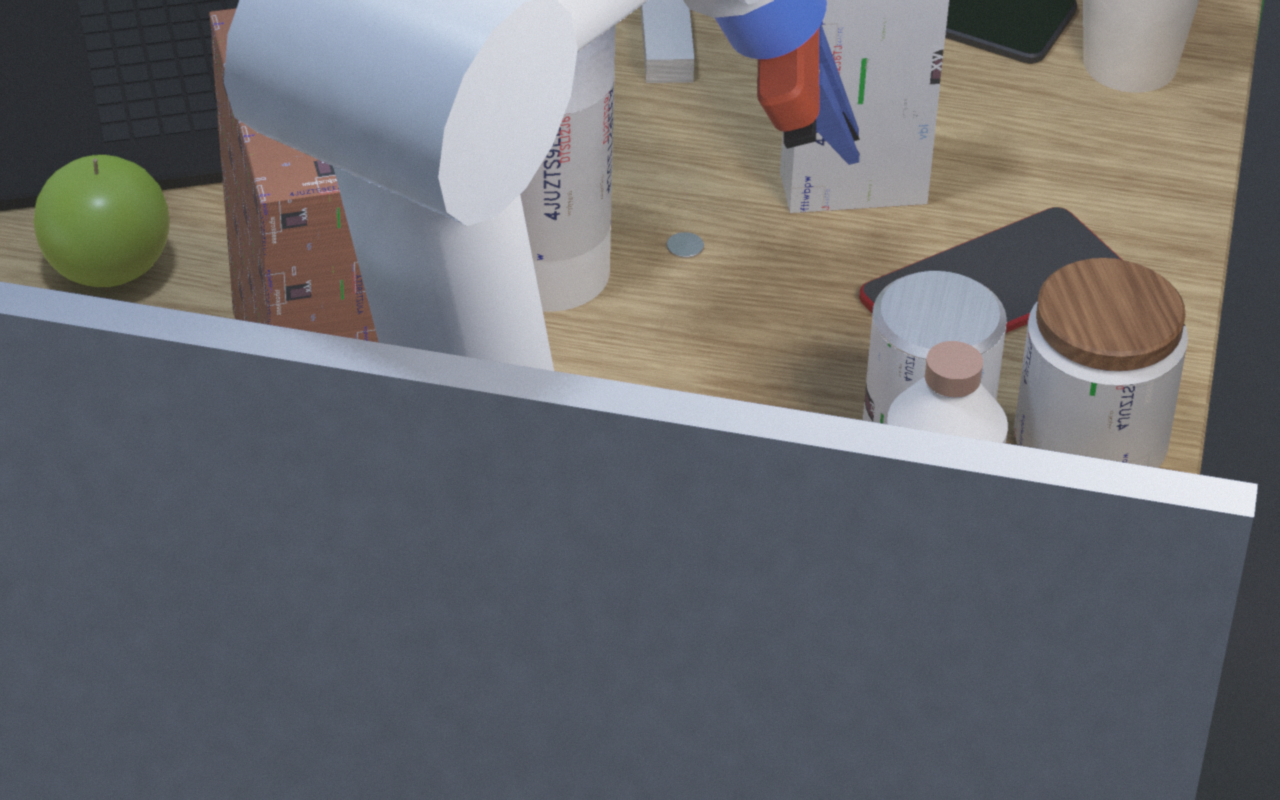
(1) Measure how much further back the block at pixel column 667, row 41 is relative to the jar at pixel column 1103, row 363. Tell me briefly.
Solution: Looks like 0.33 metres.
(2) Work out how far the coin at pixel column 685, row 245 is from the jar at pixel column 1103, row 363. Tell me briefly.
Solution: Roughly 0.32 metres.
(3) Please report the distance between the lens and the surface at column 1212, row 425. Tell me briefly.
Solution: That's 3.28 metres.
